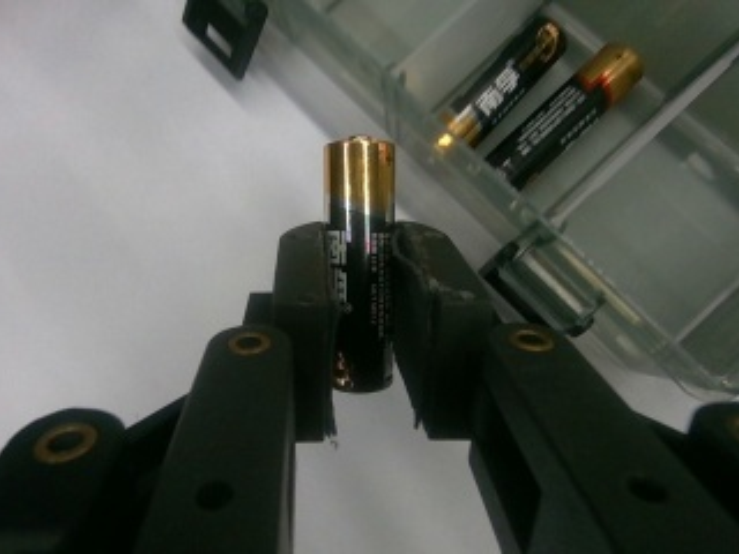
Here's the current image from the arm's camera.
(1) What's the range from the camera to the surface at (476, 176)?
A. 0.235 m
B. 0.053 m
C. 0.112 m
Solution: C.
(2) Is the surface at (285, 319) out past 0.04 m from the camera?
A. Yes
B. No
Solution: A.
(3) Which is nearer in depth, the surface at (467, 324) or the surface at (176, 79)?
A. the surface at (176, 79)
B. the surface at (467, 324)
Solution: B.
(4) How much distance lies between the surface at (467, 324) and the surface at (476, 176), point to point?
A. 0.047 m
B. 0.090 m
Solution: A.
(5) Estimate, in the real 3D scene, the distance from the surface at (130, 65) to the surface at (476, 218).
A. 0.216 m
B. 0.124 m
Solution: B.
